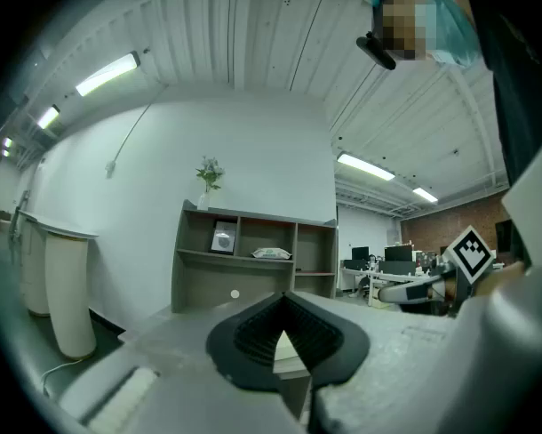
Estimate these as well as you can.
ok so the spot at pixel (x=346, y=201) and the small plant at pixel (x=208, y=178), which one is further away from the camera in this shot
the spot at pixel (x=346, y=201)

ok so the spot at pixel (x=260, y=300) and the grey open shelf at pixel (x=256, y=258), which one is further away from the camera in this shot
the grey open shelf at pixel (x=256, y=258)

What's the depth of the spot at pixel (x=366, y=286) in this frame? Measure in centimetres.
275.5 centimetres

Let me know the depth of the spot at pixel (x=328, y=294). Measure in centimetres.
69.1 centimetres

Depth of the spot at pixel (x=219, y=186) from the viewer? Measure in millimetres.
848 millimetres

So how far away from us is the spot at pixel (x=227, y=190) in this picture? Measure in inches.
33.3 inches

